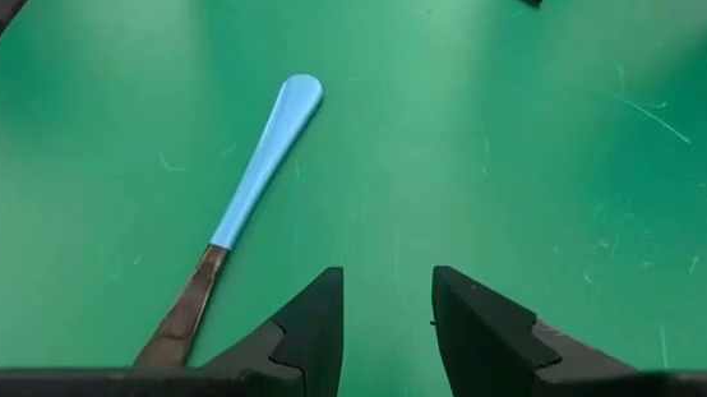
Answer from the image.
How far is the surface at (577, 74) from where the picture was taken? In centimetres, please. Approximately 22.6 cm.
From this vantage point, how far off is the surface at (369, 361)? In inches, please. It's about 6.2 in away.
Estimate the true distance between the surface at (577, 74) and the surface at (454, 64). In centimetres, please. Roughly 6.6 cm.
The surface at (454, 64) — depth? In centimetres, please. Approximately 22.9 cm.
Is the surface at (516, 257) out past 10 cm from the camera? Yes.
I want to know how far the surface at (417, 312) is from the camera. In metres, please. It's roughly 0.166 m from the lens.
